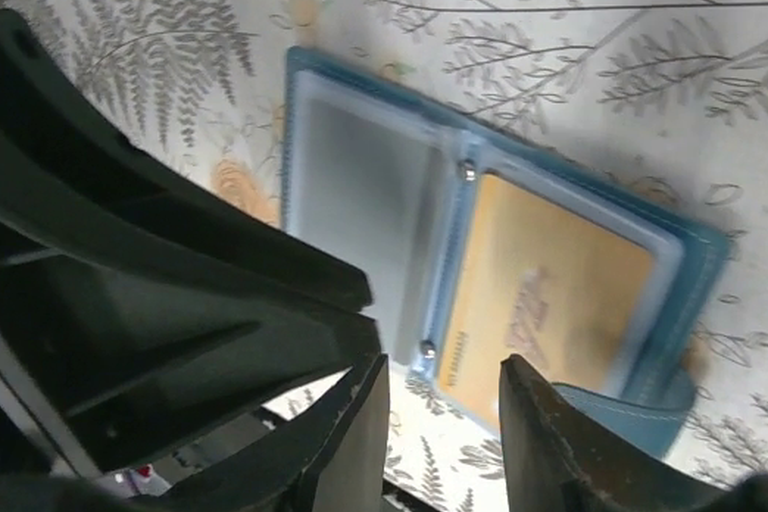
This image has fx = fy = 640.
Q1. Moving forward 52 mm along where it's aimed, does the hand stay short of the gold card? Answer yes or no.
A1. no

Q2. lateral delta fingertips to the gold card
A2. The left/right gap between the gripper fingers and the gold card measures 31 mm right.

